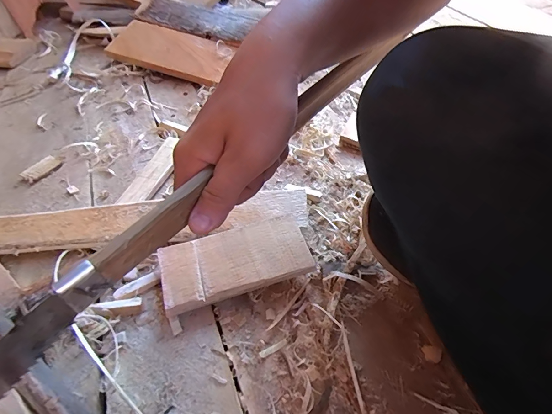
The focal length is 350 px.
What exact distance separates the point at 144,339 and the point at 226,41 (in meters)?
0.49

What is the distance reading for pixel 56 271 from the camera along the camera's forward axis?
296 millimetres

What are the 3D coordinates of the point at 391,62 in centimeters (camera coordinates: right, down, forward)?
(8.5, -10.6, 25.3)

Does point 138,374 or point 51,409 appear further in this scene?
point 138,374

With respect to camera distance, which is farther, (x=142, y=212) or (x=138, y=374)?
(x=142, y=212)

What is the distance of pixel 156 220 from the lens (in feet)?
0.61

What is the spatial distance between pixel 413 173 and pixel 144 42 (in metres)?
0.53

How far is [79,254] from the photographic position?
327 millimetres

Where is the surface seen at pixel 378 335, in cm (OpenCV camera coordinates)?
(8.4, 10.6, 28.6)

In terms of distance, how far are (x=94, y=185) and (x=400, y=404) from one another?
377 mm

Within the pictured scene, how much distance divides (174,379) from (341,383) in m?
0.12

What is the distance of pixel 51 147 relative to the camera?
44.6 centimetres

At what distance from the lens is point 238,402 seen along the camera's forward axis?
0.25 m

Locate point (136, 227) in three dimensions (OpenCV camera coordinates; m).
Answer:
(-0.072, 0.011, 0.180)

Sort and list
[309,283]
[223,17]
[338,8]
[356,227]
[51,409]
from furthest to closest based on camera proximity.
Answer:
[223,17], [356,227], [309,283], [338,8], [51,409]

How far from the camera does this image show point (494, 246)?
20.2cm

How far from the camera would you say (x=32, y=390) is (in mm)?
193

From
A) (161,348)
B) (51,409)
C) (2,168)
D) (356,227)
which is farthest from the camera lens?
(2,168)

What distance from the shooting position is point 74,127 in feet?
1.57

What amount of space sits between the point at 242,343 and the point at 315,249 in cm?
11.7

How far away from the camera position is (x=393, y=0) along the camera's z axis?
0.811ft

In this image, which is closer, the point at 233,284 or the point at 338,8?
the point at 338,8

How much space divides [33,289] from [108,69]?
0.43 metres
